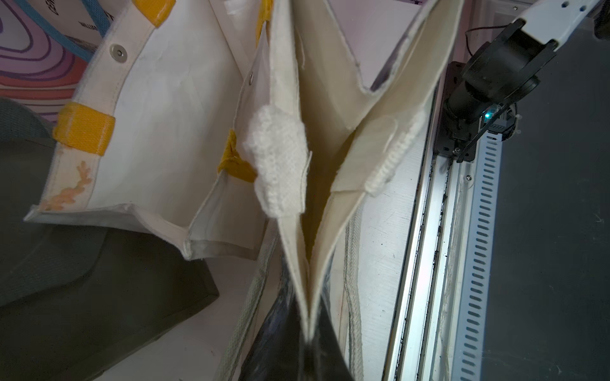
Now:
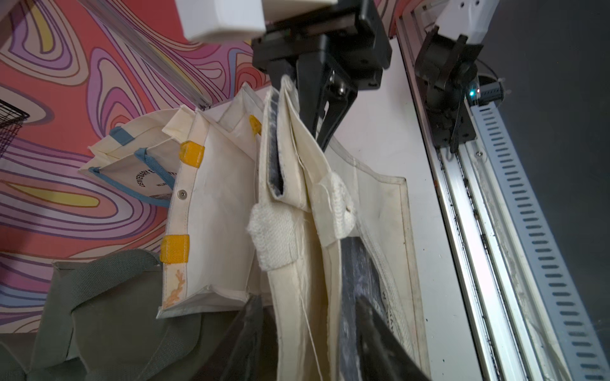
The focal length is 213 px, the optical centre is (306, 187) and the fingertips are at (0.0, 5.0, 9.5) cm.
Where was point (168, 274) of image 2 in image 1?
[63, 162]
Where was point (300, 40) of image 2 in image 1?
out of view
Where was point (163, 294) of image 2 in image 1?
[46, 189]
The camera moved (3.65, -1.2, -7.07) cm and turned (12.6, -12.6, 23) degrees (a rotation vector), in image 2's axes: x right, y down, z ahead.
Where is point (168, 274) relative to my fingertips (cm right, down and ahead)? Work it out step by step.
Match in image 1: (63, 162)
Lens distortion: small
With the camera's turn undone = (63, 162) rotated by (-12.6, 12.6, -23) degrees = (159, 283)
Shift in x = 159 - 168 = -9 px, too small to triangulate
Estimated depth ≈ 28.0 cm
Right of the camera ≈ -18.1 cm
Down from the camera ≈ 10.8 cm
From the fingertips = (right, down, depth) - fingertips = (-18.1, 10.8, 28.0) - (0.0, 5.0, 9.5) = (-18.1, 5.8, 18.5) cm
Is that point where the fingertips would close? no
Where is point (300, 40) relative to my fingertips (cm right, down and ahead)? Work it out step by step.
Match in image 1: out of view, so can't triangulate
Estimated depth ≈ 15.1 cm
Right of the camera ≈ -0.4 cm
Down from the camera ≈ -9.7 cm
From the fingertips = (right, down, depth) - fingertips = (-0.4, -9.7, 15.1) - (0.0, 5.0, 9.5) = (-0.4, -14.7, 5.6) cm
Is that point where the fingertips would close? no
